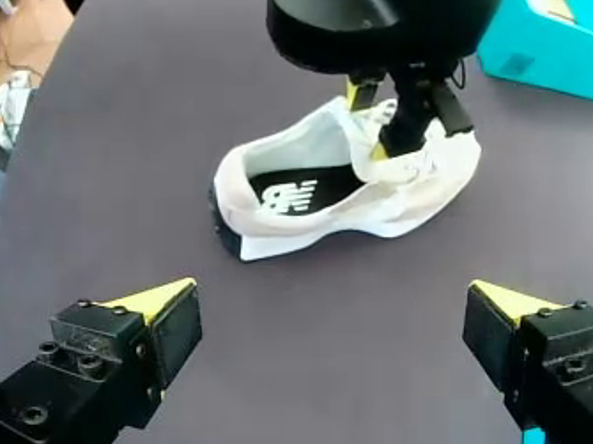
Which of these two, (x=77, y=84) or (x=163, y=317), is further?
(x=77, y=84)

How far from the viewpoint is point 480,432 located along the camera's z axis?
334 mm

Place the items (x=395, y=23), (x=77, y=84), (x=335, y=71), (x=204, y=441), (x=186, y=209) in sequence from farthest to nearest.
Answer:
(x=77, y=84)
(x=186, y=209)
(x=204, y=441)
(x=335, y=71)
(x=395, y=23)

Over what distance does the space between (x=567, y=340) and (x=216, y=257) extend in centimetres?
34.1

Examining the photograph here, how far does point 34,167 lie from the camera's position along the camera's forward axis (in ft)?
1.25

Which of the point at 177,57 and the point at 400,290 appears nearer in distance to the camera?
the point at 400,290

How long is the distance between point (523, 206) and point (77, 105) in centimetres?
59.0

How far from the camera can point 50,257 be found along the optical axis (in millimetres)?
355

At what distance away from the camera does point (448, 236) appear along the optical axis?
1.299ft

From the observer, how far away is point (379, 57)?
157 millimetres

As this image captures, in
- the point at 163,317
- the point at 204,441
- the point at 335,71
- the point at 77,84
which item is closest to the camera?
the point at 163,317

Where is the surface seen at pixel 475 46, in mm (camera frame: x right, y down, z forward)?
(96, -92, 167)

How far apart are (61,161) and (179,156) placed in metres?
0.16

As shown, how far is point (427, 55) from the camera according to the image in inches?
6.45

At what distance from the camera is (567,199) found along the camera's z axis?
0.42 metres

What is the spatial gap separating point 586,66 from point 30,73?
6.196 feet

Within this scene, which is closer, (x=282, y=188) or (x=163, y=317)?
(x=163, y=317)

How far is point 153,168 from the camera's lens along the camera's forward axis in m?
0.39

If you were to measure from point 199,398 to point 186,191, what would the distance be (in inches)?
8.52

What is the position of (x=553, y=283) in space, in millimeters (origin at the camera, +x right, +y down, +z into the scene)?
(315, 93, 385)

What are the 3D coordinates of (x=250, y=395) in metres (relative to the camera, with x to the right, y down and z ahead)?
(-0.048, 0.172, 0.338)

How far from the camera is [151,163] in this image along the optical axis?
395mm

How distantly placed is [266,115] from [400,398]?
34.7 cm
